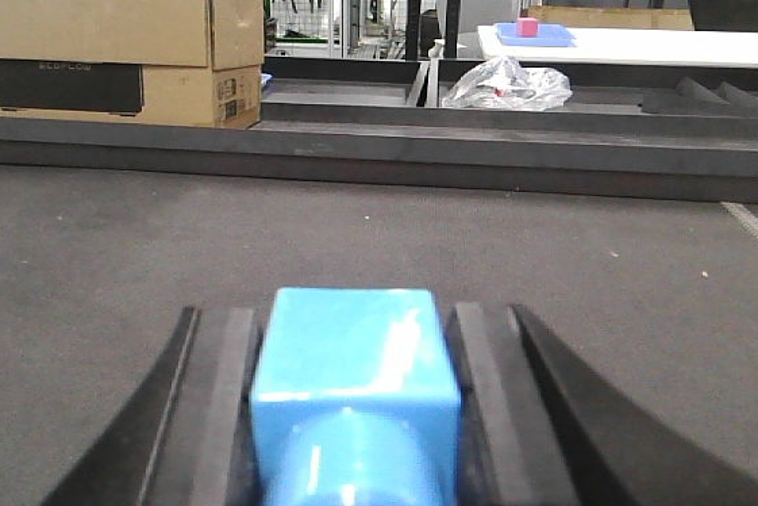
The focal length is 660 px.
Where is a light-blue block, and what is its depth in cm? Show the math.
Location: (356, 391)
Endpoints: (250, 403), (461, 403)
Size in pixels = 461 - 250 = 211 px
Real size ≈ 2.8 cm
Depth = focal length × real size / size in pixels = 660 × 2.8 / 211 = 8.8 cm
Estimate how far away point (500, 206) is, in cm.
93.8
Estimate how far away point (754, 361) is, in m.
0.611
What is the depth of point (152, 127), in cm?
103.7
